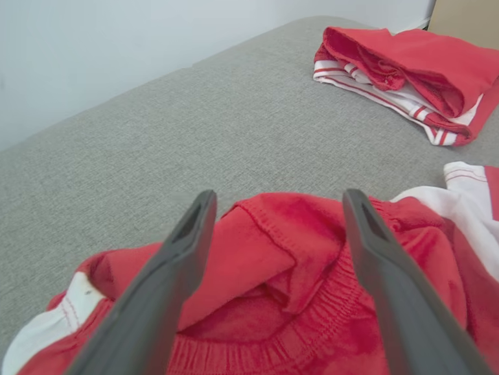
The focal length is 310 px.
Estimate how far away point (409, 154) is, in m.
0.265
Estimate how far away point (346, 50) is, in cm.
31.5
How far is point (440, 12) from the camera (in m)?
1.101
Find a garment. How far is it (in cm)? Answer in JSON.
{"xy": [440, 78], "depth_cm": 27.6}
